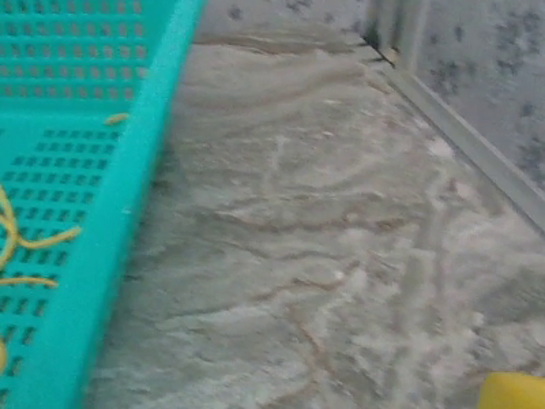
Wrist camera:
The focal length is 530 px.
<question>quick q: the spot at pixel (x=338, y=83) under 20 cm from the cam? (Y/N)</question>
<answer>N</answer>
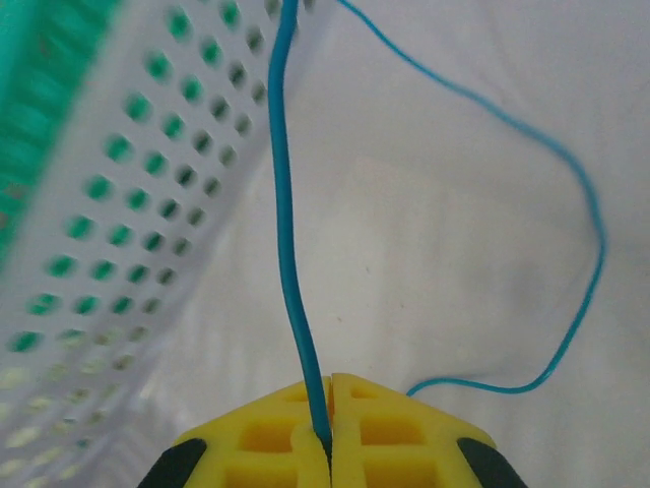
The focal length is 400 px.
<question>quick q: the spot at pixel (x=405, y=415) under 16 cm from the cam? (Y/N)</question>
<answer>Y</answer>
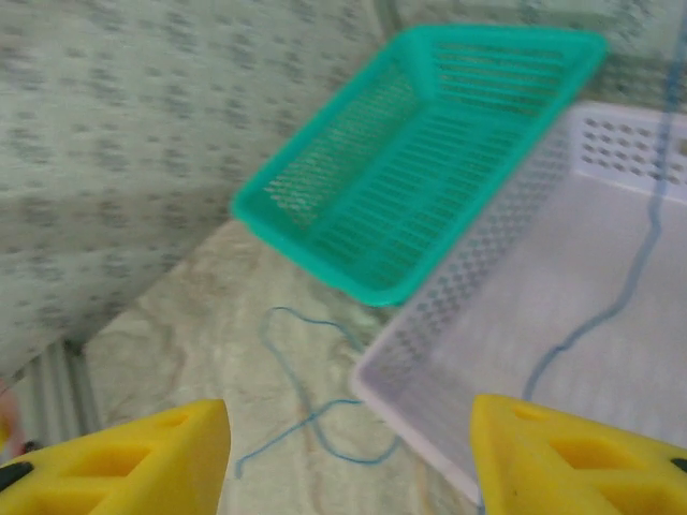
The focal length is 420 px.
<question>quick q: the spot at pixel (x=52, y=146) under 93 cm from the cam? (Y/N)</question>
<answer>Y</answer>
